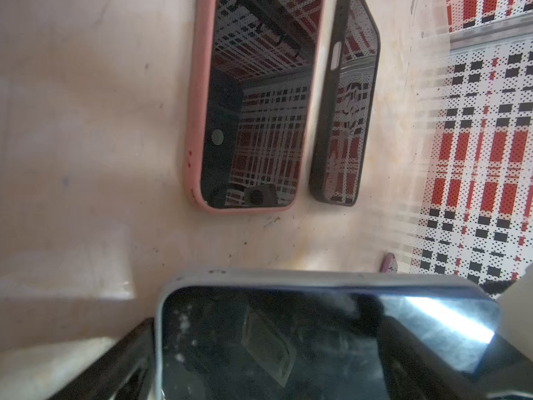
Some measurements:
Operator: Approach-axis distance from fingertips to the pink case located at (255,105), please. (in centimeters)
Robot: 5.4 centimeters.
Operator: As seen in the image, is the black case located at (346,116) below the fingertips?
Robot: No.
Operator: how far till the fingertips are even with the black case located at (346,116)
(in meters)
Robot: The black case located at (346,116): 0.124 meters.
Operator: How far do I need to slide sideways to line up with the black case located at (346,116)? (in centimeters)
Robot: Probably 6.3 centimeters right.
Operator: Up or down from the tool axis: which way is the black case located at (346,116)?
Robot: It's up.
